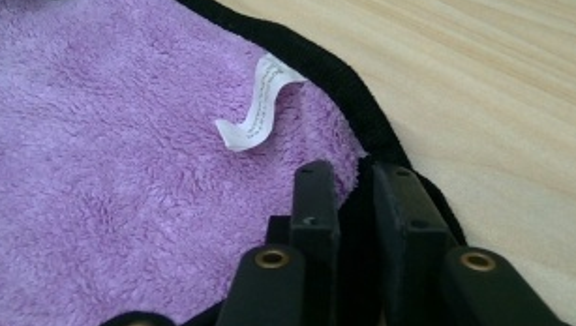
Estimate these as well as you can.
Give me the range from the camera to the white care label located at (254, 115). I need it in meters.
The camera is 0.115 meters from the white care label located at (254, 115).
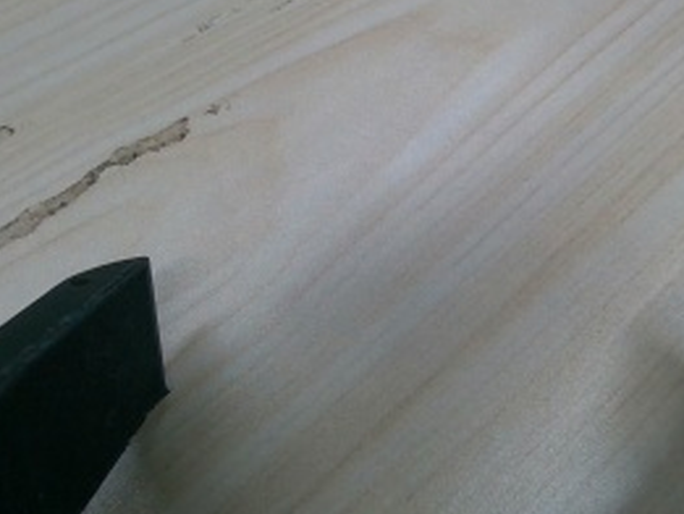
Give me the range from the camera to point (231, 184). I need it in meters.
The camera is 0.115 meters from point (231, 184).
